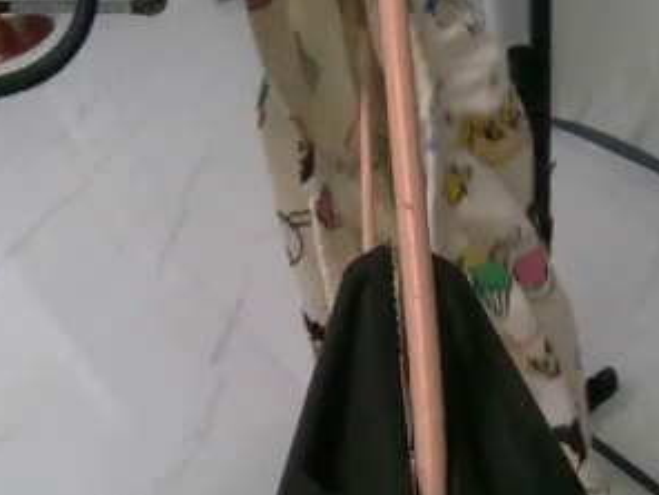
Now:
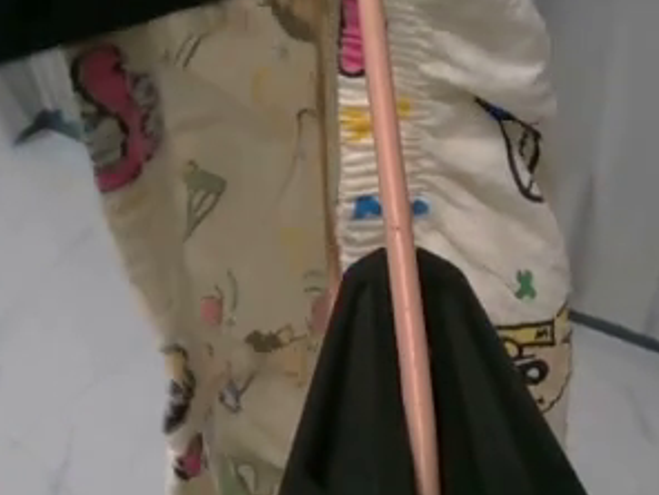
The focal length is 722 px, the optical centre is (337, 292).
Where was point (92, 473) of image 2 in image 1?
[261, 313]
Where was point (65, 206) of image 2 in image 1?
[258, 64]
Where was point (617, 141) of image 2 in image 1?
out of view
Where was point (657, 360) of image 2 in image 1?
out of view
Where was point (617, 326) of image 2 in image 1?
out of view
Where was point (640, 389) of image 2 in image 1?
out of view
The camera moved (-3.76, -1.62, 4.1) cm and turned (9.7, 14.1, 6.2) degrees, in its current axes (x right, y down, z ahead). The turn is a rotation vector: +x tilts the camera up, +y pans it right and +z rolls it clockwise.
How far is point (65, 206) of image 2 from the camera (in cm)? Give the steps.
Match in image 1: (258, 64)
Lens distortion: small
Corrected for the turn = (258, 64) rotated by (-9.7, -14.1, -6.2) degrees = (57, 203)
Disparity in x = 57 − 65 = -8 px, too small to triangulate
Depth ≈ 221.7 cm
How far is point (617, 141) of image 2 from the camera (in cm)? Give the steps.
Match in image 1: out of view, so can't triangulate
Depth ≈ 133.3 cm
